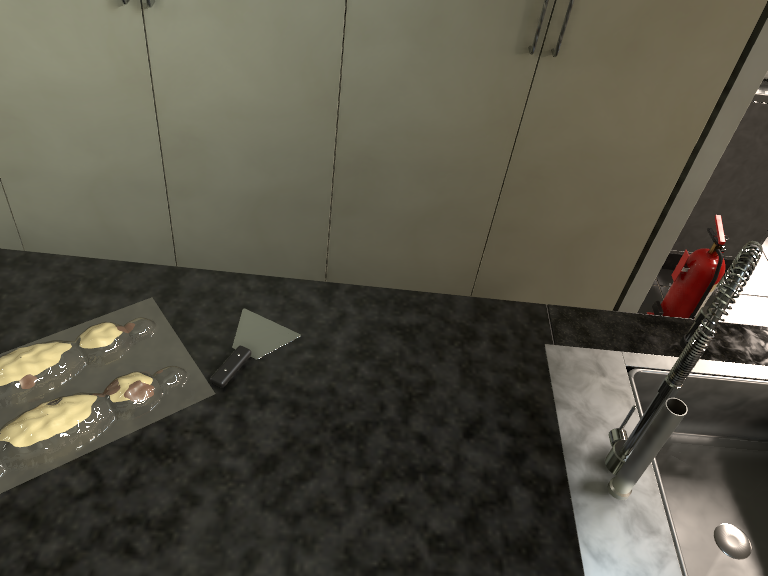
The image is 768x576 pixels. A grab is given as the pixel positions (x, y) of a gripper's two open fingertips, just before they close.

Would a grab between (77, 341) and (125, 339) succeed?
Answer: Yes

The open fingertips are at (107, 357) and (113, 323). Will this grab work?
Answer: Yes

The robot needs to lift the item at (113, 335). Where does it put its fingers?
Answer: [[77, 340], [124, 340]]

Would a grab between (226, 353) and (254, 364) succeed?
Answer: Yes

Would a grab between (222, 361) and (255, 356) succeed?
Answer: Yes

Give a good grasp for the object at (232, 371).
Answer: [[218, 359], [246, 375]]

